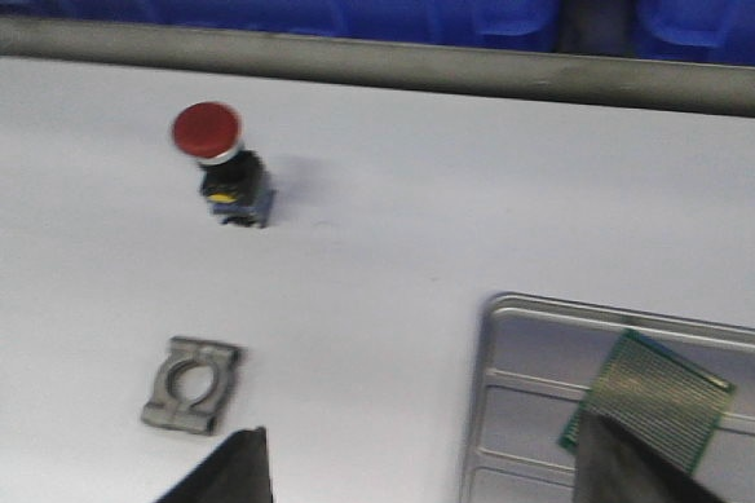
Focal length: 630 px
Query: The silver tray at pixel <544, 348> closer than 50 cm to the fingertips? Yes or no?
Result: Yes
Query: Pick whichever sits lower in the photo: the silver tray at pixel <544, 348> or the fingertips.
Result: The fingertips
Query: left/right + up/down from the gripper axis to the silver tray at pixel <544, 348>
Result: Right by 7.2 cm / down by 7.7 cm
